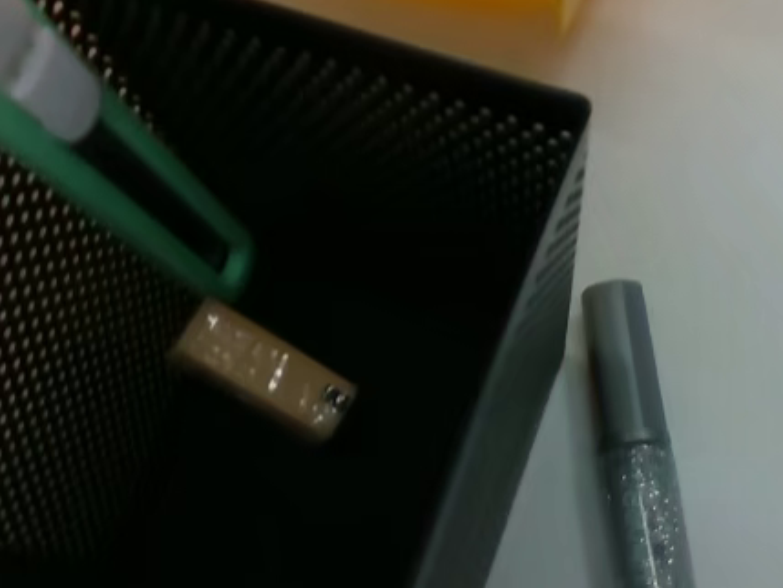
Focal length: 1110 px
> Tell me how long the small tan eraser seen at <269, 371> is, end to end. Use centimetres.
3 centimetres
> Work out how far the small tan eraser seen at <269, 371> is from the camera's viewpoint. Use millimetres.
199 millimetres
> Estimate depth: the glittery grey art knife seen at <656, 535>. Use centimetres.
21 centimetres
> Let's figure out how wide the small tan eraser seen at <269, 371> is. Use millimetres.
12 millimetres
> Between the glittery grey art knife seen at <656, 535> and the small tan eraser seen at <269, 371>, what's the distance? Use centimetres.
8 centimetres
